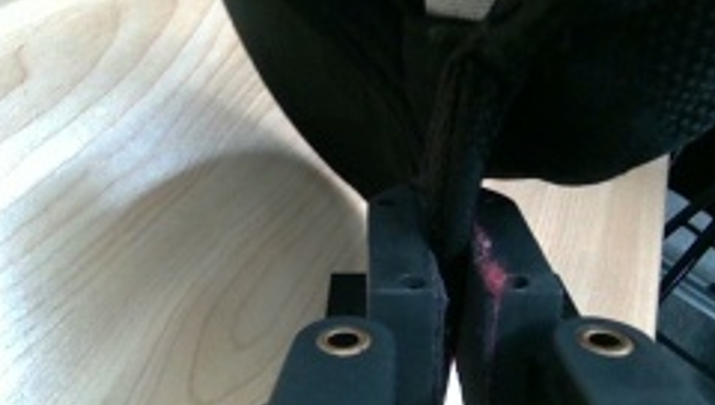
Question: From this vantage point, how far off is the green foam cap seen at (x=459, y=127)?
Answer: The camera can't see the green foam cap from here.

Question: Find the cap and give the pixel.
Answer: (x=698, y=10)

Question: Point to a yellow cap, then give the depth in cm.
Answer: This photo doesn't show any yellow cap.

